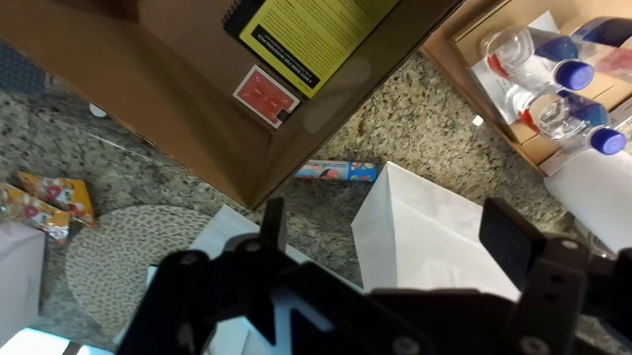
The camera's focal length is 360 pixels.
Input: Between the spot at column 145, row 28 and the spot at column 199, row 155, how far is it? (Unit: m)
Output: approximately 0.279 metres
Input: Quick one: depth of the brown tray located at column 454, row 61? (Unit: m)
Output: approximately 0.581 metres
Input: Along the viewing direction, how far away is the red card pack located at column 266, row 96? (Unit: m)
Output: approximately 0.594 metres
